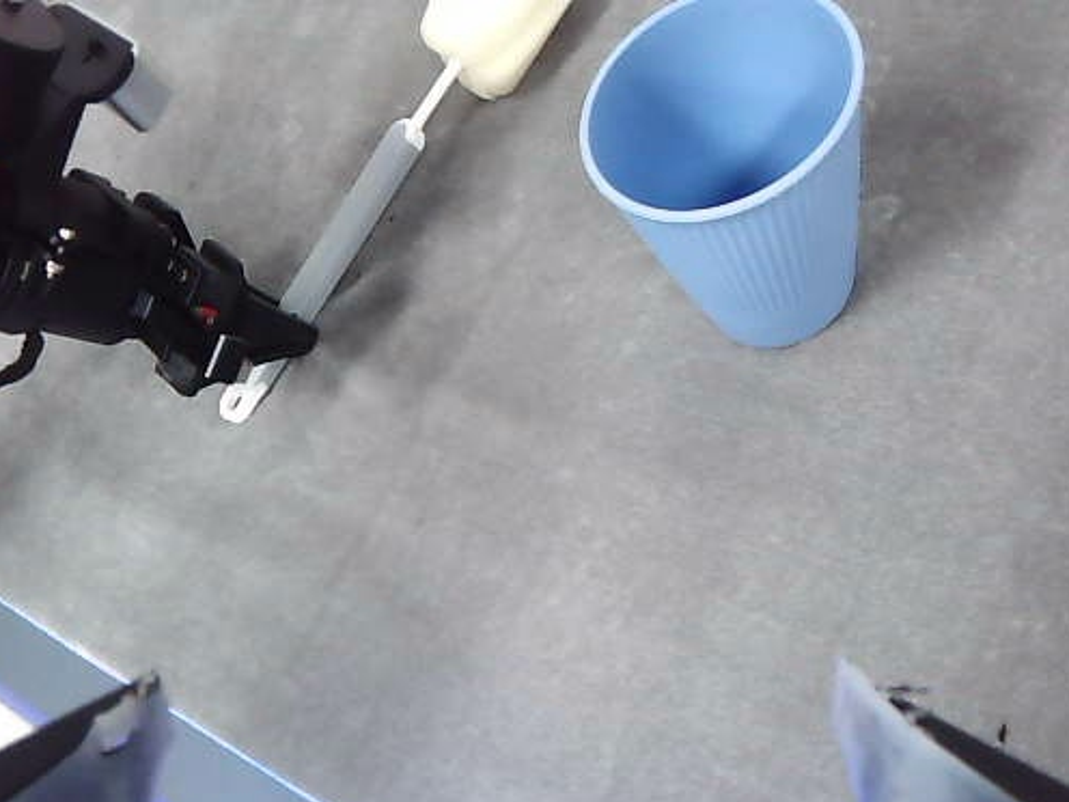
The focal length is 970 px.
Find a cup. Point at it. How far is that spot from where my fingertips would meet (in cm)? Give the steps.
Where the fingertips would meet: at (511, 702), depth ≈ 13.4 cm
Cup: at (723, 119), depth ≈ 33.5 cm
Ahead = object depth - fingertip depth = 33.5 - 13.4 = 20.1 cm
Right of the fingertips ≈ 7.2 cm
Down from the fingertips ≈ -16.2 cm
Straight-line distance = √(ahead² + right² + down²) = √(20.1² + 7.2² + (-16.2)²) = 26.8 cm
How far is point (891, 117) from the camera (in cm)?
38.1
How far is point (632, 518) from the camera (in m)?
0.37
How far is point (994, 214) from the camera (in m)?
0.35
